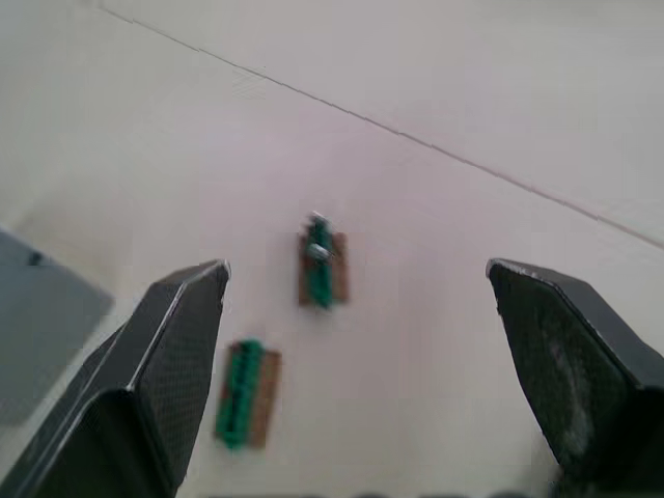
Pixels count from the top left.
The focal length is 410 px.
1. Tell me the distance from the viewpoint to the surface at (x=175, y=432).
roughly 6.8cm
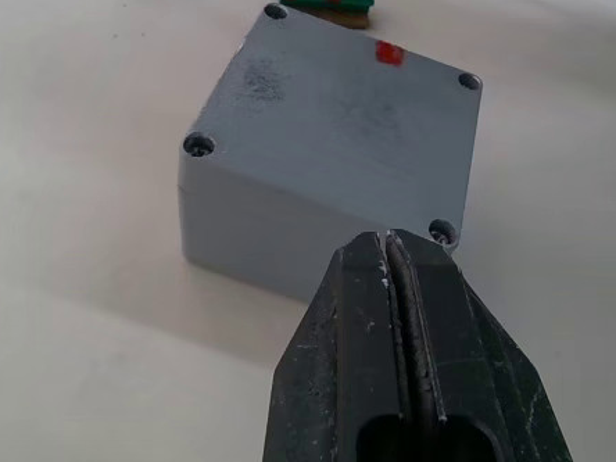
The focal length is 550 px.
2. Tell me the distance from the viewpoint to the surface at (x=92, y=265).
roughly 16.2cm
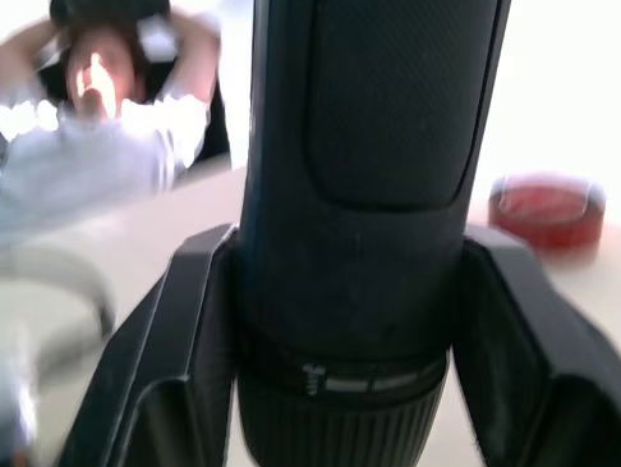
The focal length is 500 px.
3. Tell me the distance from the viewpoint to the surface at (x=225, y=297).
roughly 7.9cm
